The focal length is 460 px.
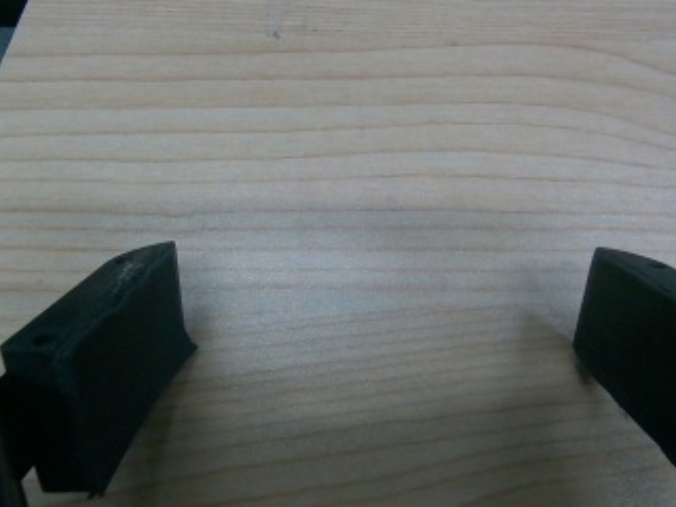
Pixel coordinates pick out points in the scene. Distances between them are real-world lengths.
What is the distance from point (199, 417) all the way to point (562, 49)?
14.4 centimetres

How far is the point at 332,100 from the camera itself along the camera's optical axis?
0.426 ft

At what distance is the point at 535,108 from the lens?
0.129 meters

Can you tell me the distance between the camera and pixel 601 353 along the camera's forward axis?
0.275ft

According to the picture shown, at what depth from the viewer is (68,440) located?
0.062 metres

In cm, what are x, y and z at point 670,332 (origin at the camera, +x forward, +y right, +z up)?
(6.6, 4.8, -1.1)

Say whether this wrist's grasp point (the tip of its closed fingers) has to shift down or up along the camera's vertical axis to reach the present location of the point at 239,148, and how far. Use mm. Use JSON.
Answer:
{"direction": "up", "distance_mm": 35}

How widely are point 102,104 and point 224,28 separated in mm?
44

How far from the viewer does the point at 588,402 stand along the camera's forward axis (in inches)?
3.70

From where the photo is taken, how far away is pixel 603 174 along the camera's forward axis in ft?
0.390

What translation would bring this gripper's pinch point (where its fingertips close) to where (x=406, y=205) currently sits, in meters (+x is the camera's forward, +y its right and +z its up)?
(0.001, 0.007, 0.019)

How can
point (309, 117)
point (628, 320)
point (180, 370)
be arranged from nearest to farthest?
point (628, 320) < point (180, 370) < point (309, 117)

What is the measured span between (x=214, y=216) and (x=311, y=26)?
2.86 inches

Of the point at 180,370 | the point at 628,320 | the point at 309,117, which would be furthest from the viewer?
the point at 309,117

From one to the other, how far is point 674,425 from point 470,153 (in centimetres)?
7.7

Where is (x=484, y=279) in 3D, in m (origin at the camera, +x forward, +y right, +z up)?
(0.106, 0.034, -0.006)

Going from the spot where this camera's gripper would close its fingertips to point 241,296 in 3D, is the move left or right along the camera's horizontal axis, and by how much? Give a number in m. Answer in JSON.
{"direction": "left", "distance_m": 0.031}

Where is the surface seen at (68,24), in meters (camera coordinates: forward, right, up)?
(0.143, -0.085, 0.072)

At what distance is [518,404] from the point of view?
94 millimetres

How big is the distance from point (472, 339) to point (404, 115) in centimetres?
6.4

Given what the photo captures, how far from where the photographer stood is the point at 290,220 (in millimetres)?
113

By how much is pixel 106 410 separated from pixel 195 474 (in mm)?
30

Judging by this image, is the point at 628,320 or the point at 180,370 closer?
the point at 628,320

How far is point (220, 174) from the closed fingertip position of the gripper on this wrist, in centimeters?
4.9

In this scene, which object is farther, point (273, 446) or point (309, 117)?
point (309, 117)

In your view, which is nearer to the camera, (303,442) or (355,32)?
(303,442)

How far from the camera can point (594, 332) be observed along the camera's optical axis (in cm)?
8.5
